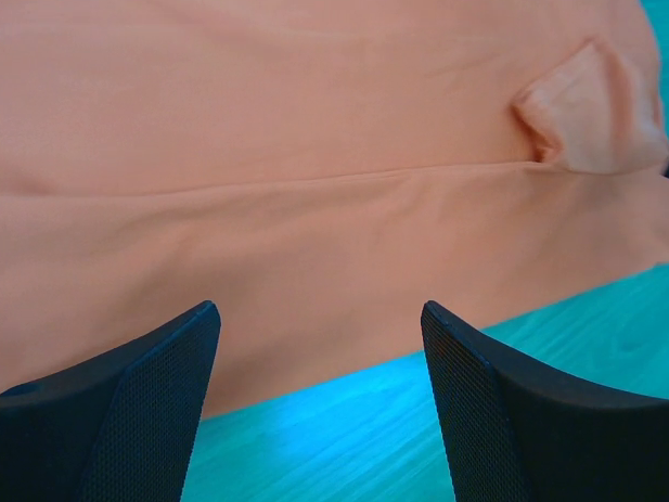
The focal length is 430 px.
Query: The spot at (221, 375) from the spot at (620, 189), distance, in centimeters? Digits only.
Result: 36.8
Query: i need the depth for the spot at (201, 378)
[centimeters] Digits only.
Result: 12.9
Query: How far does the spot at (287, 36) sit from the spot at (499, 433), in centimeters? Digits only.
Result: 24.0
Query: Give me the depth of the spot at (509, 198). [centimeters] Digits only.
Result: 30.8
